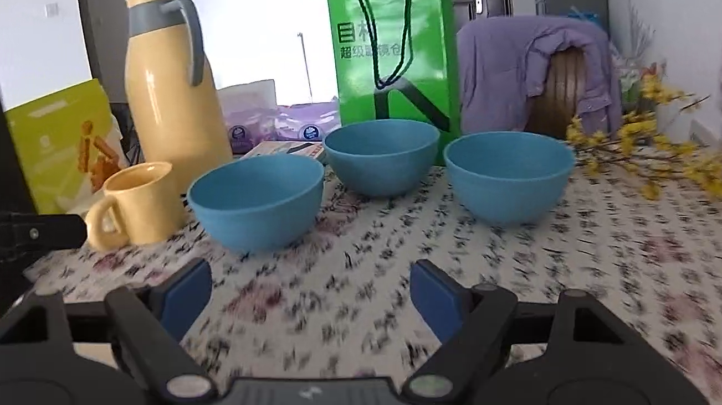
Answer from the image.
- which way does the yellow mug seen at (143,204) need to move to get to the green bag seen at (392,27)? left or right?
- Right
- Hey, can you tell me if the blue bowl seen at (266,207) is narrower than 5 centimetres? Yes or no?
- No
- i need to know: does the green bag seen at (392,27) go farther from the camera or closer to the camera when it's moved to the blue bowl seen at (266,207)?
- Closer
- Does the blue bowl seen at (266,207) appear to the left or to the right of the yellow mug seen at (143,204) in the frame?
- Right
